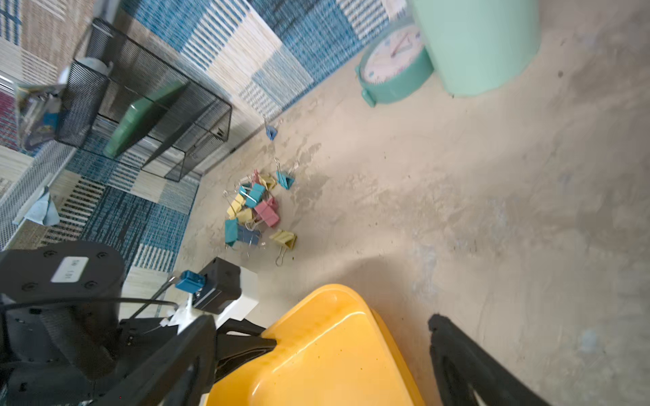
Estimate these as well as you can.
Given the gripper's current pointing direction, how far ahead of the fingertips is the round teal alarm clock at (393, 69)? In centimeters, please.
33.5 centimeters

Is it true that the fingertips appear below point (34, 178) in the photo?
yes

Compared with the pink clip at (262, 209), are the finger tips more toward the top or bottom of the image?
bottom

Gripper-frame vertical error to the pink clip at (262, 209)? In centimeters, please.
13.5 centimeters down

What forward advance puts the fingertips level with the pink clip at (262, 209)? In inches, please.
13.7 inches

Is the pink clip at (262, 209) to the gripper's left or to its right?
left

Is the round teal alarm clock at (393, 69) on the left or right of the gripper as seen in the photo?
right

